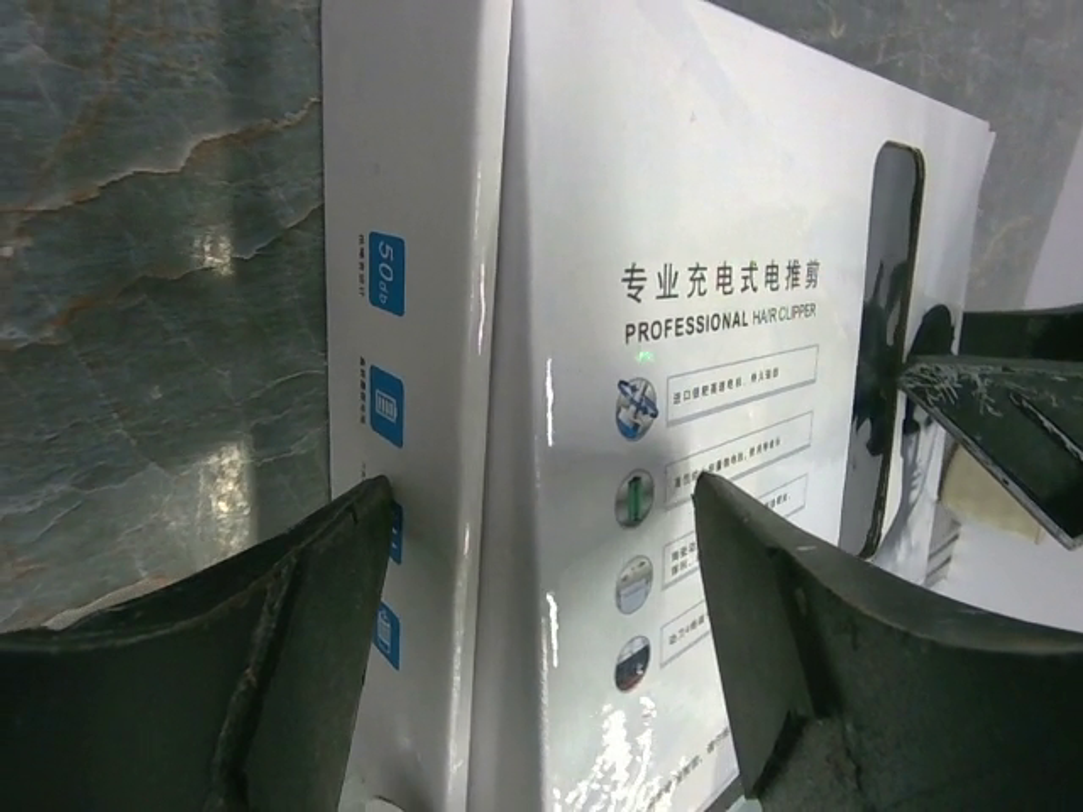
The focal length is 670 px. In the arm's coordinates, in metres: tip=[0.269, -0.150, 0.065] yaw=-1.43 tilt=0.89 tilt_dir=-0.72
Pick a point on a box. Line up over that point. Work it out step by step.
Box: pixel (679, 161)
Going straight down, the gripper lands at: (543, 491)
Error right in the image ~ 0.029 m
Error up in the image ~ 0.070 m
Image right, in the arm's axes = (cos(yaw), sin(yaw)) = (cos(-1.43), sin(-1.43)) = (0.140, -0.990)
Image up, in the arm's axes = (-sin(yaw), cos(yaw)) = (0.990, 0.140)
Move = error right * image right + error up * image up = 0.029 * (0.140, -0.990) + 0.070 * (0.990, 0.140) = (0.073, -0.019) m
New position = tip + move = (0.269, -0.150) + (0.073, -0.019) = (0.342, -0.169) m
Length of the move = sqrt(0.073**2 + (-0.019)**2) = 0.075 m
Lined up already (within 0.02 m)? 0.075 >= 0.02, so no
